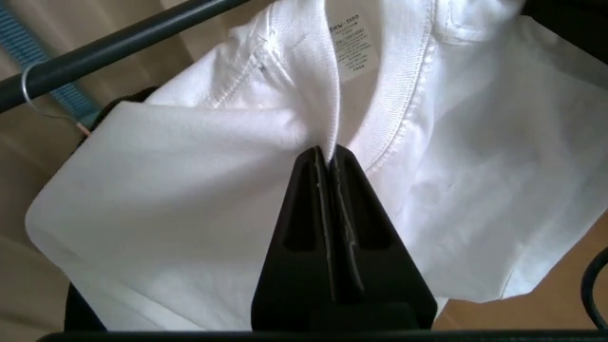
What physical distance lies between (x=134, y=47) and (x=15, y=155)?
377 mm

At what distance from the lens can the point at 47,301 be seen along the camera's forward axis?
2.197 ft

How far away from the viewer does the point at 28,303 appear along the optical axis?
63.9 centimetres

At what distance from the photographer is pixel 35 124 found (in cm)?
49.7

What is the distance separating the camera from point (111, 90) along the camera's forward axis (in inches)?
20.79

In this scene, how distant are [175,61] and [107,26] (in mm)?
116

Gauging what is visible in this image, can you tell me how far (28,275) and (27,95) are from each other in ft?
1.715

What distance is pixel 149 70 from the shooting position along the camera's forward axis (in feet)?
1.789

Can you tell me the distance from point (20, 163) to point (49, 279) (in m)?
0.283

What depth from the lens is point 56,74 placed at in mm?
286

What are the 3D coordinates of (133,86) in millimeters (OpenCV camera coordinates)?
(-298, -152, 547)

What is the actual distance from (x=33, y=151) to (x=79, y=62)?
0.346 meters

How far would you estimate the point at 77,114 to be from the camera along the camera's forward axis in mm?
516

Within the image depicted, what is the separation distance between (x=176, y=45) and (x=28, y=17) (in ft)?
0.648

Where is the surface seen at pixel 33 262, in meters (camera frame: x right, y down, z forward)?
(-0.529, 0.180, 0.606)

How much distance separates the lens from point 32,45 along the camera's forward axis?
42.4cm

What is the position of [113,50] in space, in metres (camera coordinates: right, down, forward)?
(-0.186, -0.121, 0.304)

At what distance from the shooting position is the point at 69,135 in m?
0.538
